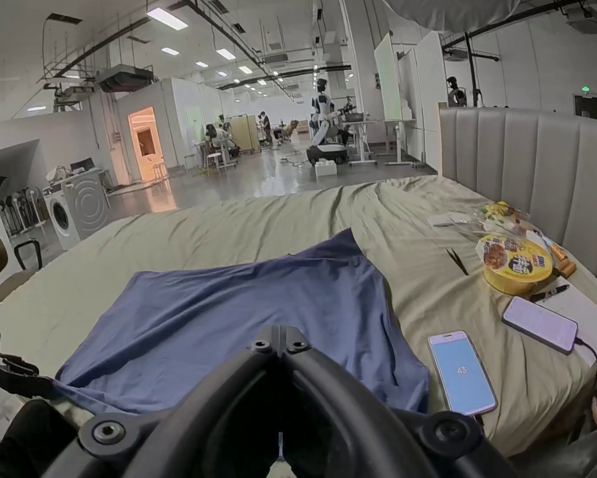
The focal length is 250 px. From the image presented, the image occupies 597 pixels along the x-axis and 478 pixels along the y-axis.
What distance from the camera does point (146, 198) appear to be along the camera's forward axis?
4.505m

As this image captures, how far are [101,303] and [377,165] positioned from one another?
3.979m

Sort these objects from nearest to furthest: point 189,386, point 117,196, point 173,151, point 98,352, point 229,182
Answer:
point 189,386
point 98,352
point 229,182
point 117,196
point 173,151

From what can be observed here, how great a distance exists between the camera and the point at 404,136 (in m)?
4.116

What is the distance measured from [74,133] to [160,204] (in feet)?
17.251

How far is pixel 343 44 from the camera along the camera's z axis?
5.996 metres

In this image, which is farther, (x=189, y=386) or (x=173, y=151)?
(x=173, y=151)

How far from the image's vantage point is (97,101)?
521.2 cm

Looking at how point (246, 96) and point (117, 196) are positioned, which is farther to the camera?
point (246, 96)

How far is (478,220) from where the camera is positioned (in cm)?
65.4

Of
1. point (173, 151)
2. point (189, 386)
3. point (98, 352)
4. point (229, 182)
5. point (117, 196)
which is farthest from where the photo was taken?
point (173, 151)

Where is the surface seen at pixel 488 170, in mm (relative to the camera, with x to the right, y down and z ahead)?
(726, -244, 747)

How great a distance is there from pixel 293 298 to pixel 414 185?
85.7 cm

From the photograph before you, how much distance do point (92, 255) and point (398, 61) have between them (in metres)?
4.841

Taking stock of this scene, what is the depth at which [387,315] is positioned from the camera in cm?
40.8

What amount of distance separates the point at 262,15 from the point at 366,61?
164.08 inches

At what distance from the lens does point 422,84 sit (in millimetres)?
2664

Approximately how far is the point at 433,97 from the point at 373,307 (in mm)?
3107

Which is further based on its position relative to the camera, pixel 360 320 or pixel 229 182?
pixel 229 182

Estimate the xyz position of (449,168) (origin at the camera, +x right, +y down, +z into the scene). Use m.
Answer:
(0.741, -0.326, 1.041)

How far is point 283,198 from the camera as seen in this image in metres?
1.155

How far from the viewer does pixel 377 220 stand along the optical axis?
78.6 centimetres

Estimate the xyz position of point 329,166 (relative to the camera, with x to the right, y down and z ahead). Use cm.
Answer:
(45.9, -105.3, 352.9)
